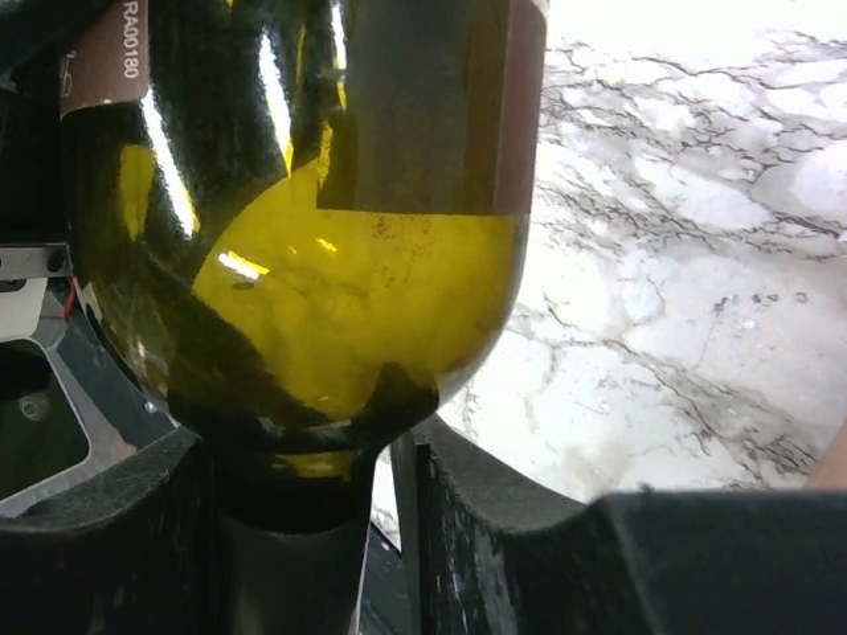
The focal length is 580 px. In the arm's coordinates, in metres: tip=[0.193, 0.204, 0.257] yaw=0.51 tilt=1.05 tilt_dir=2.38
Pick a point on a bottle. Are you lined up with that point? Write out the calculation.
Bottle: at (302, 132)
Where the gripper would land if lowered vertically: (511, 385)
Offset right in the picture ≈ 0.039 m, after correcting for the viewing angle (in raw pixels, the point is left of the landing spot)
Offset up in the picture ≈ 0.033 m
Picture right, in the arm's axes = (cos(yaw), sin(yaw)) = (cos(0.51), sin(0.51)) = (0.873, 0.488)
Picture up, in the arm's axes = (-sin(yaw), cos(yaw)) = (-0.488, 0.873)
Move = offset right × picture right + offset up × picture up = 0.039 × (0.873, 0.488) + 0.033 × (-0.488, 0.873) = (0.018, 0.048) m
Goal = tip + move = (0.193, 0.204) + (0.018, 0.048) = (0.211, 0.252) m
Length of the move = √(0.018² + 0.048²) = 0.051 m
Lined up (within 0.02 m)? 0.051 ≥ 0.02, so no
